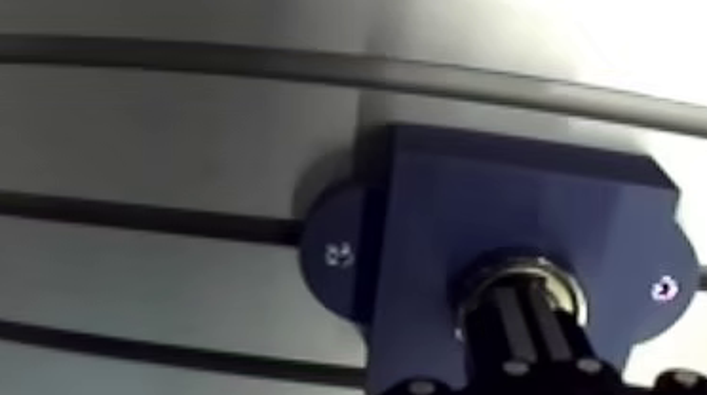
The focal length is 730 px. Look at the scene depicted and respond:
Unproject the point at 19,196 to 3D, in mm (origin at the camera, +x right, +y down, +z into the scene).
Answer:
(-107, -2, 217)

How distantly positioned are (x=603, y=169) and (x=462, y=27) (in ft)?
0.169

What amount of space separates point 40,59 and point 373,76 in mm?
97

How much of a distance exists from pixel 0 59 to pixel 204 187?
74 millimetres

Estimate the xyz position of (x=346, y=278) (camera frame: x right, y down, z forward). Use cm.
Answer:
(-0.2, 2.3, 20.4)

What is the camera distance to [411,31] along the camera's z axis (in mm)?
186

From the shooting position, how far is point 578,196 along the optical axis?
175 millimetres

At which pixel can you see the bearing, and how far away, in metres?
(525, 266), 0.179 metres

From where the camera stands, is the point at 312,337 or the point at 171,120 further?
the point at 312,337

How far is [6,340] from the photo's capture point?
23.6cm

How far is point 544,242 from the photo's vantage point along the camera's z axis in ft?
0.594

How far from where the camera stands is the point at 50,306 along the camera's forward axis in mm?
227

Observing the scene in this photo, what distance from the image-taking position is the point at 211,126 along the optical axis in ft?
0.655

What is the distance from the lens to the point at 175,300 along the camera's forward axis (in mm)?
224

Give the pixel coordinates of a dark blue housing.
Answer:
(510,206)

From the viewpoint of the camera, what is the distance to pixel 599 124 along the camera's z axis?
7.60 inches

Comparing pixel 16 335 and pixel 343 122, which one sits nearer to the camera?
pixel 343 122

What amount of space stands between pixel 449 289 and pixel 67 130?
118 millimetres

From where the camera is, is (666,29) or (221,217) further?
(221,217)
